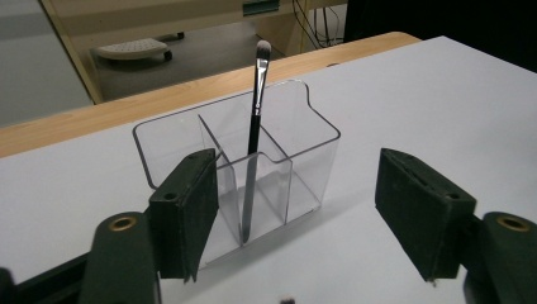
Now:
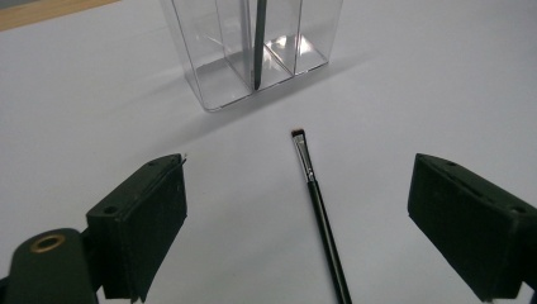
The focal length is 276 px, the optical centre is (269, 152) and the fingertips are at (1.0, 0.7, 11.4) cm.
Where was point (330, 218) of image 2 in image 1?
out of view
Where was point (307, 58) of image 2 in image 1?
[300, 201]
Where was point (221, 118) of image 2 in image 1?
[206, 278]
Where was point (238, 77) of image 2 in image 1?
[227, 226]
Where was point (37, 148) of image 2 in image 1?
out of view
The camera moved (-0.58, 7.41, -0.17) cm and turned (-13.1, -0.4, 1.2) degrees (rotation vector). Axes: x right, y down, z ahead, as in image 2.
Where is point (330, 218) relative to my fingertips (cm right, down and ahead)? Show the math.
Match in image 1: out of view, so can't triangulate
Estimated depth ~ 17.9 cm
Right of the camera = (x - centre x) * depth / focal length = (330 - 269) * 17.9 / 276 = 4.0 cm
Down from the camera = (y - centre y) * depth / focal length = (218 - 152) * 17.9 / 276 = 4.3 cm
Offset = (right, down, depth) - fingertips = (4.0, 4.3, 17.9) - (1.0, 0.7, 11.4) = (3.0, 3.6, 6.5) cm
Between the fingers? no
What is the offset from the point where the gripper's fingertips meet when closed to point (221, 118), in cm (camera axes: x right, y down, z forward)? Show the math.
Match in image 1: (206, 278)
Lens distortion: small
With the camera's turn undone = (206, 278) rotated by (13.1, 0.4, -1.2) degrees = (214, 209)
Shift in y = 209 - 118 = 91 px
Pixels from centre = 209 - 152 = 57 px
Depth = (focal length * move down - pixels from centre * move ahead) / shift = (276 * 7.41 - 57 * (-0.17)) / 91 = (2045.16 - (-9.69)) / 91 = 2054.85 / 91 = 22.6 cm
Right of the camera = (x - centre x) * depth / focal length = (221 - 269) * 22.6 / 276 = -3.9 cm
Down from the camera = (y - centre y) * depth / focal length = (118 - 152) * 22.6 / 276 = -2.8 cm
Offset = (right, down, depth) - fingertips = (-3.9, -2.8, 22.6) - (1.0, 0.7, 11.4) = (-4.9, -3.5, 11.2) cm
Between the fingers? no
